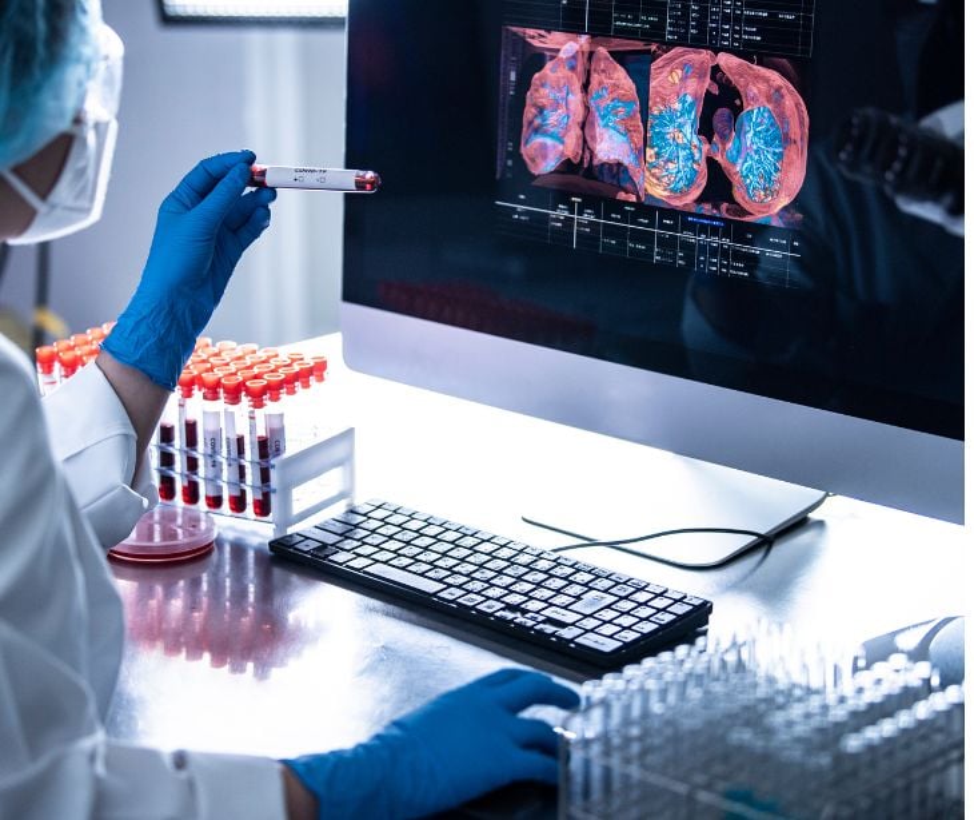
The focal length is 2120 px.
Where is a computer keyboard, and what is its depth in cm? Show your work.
Position in the image: (499, 585)
Edges: (271, 541), (687, 633)
Apparent size = sqrt((687 - 271)^2 + (633 - 541)^2) = 426 px
Actual size: about 29.8 cm
Depth = focal length * actual size / apparent size = 2120 * 29.8 / 426 = 148.3 cm
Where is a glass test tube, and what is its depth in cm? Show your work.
Position in the image: (212, 441)
Edges: (211, 373), (214, 509)
Apparent size = sqrt((214 - 211)^2 + (509 - 373)^2) = 136 px
Actual size: about 10.4 cm
Depth = focal length * actual size / apparent size = 2120 * 10.4 / 136 = 162.1 cm
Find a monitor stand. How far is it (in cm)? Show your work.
Position in the image: (657, 501)
Edges: (523, 485), (803, 517)
Apparent size = sqrt((803 - 523)^2 + (517 - 485)^2) = 282 px
Actual size: about 22.1 cm
Depth = focal length * actual size / apparent size = 2120 * 22.1 / 282 = 166.1 cm
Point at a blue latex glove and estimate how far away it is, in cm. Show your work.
Position in the image: (190, 263)
Edges: (139, 367), (246, 151)
Apparent size = sqrt((246 - 139)^2 + (367 - 151)^2) = 241 px
Actual size: about 18.0 cm
Depth = focal length * actual size / apparent size = 2120 * 18.0 / 241 = 158.3 cm
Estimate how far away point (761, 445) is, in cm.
153.7
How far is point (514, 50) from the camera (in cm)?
160.8
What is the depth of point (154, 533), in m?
1.590
